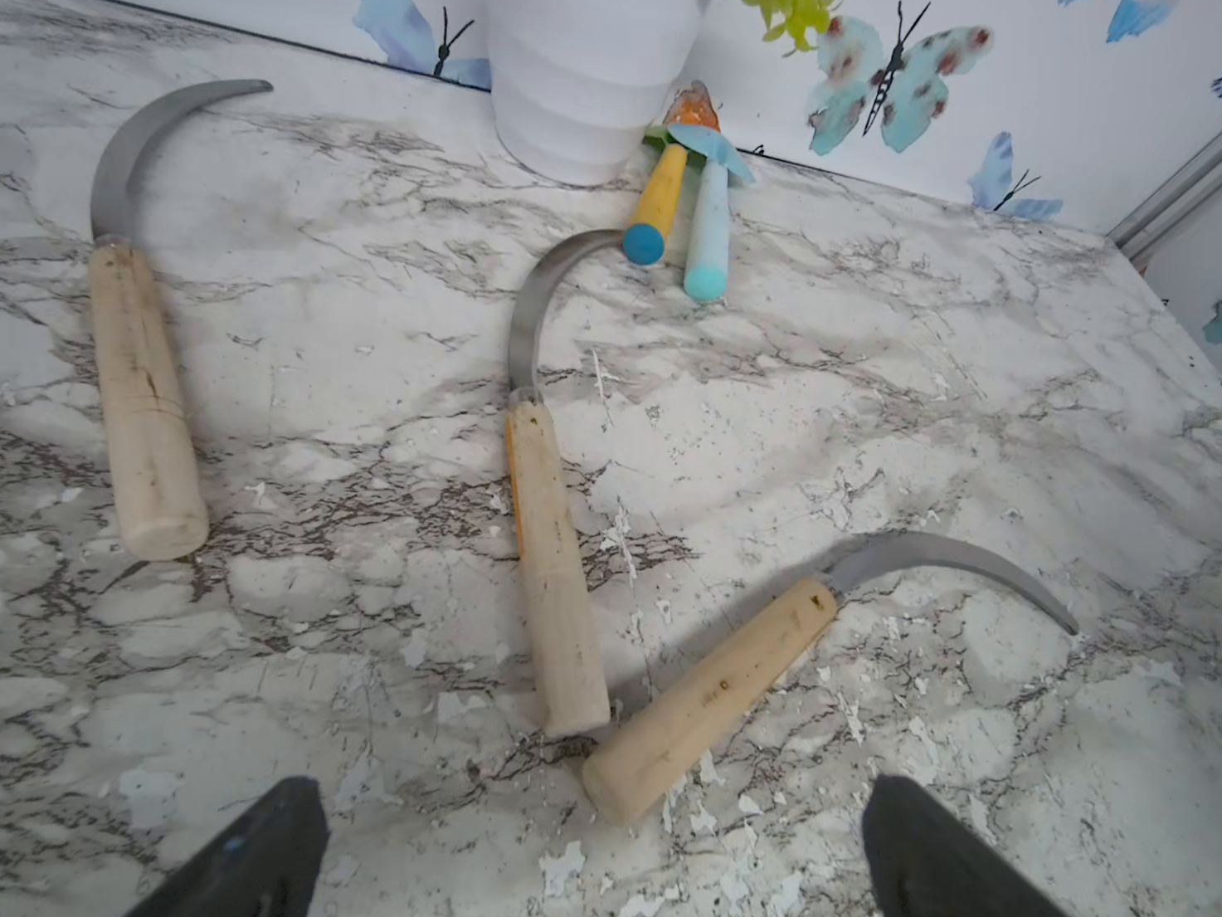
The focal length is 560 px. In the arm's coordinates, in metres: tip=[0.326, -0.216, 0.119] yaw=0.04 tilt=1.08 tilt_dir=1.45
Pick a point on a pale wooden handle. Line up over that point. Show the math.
Pale wooden handle: pixel (635, 767)
Going straight down, the gripper lands at: (489, 837)
Error right in the picture ≈ 0.042 m
Error up in the picture ≈ 0.018 m
Picture right, in the arm's axes = (cos(yaw), sin(yaw)) = (cos(0.04), sin(0.04)) = (0.999, 0.040)
Picture up, in the arm's axes = (-sin(yaw), cos(yaw)) = (-0.040, 0.999)
Move = error right × picture right + error up × picture up = 0.042 × (0.999, 0.040) + 0.018 × (-0.040, 0.999) = (0.041, 0.020) m
New position = tip + move = (0.326, -0.216) + (0.041, 0.020) = (0.367, -0.196) m
Distance to move = √(0.041² + 0.020²) = 0.046 m
Already lined up (within 0.02 m)? 0.046 ≥ 0.02, so no
